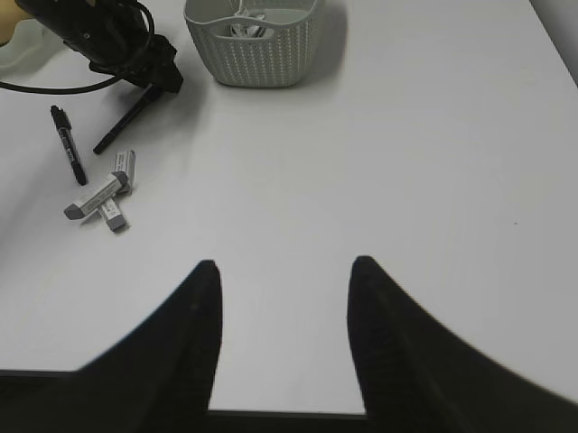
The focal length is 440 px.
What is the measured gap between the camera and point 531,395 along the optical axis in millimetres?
63

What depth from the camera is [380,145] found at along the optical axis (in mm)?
465

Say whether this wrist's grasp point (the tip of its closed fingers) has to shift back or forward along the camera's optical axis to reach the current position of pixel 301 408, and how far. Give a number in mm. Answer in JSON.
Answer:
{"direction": "forward", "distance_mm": 195}

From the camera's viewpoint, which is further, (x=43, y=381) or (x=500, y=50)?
(x=500, y=50)

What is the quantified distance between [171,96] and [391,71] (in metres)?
0.269

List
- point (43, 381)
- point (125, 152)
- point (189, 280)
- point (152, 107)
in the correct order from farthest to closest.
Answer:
point (152, 107) → point (125, 152) → point (43, 381) → point (189, 280)

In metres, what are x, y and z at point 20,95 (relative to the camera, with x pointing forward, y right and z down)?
(0.566, -0.342, -0.132)

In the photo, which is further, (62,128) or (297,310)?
(62,128)

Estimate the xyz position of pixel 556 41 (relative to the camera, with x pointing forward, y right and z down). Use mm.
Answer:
(571, 340, -203)

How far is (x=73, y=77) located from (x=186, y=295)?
0.580 meters

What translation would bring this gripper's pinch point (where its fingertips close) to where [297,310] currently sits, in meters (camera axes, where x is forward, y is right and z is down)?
(0.239, 0.007, 0.065)

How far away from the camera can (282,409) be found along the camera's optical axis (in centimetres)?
31.7

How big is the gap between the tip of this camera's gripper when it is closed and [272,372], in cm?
23.6

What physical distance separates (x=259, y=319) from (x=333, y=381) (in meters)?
0.074

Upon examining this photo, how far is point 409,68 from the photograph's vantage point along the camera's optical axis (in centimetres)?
53.9

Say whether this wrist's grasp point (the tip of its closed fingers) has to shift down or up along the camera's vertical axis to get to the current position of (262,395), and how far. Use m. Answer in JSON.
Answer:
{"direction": "down", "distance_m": 0.117}

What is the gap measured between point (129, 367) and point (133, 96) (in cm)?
52.7

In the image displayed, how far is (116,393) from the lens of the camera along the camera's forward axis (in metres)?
0.064

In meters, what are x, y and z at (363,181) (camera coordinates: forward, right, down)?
(0.437, 0.072, -0.018)

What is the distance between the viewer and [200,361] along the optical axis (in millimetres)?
96

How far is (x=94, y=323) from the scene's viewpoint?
36.8cm

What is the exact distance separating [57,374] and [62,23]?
294mm

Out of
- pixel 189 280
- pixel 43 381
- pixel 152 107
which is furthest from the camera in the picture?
pixel 152 107

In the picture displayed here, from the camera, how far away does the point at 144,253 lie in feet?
1.333

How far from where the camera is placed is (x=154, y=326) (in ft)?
0.277

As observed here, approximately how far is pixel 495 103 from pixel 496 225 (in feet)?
0.543

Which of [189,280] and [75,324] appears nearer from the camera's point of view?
[189,280]
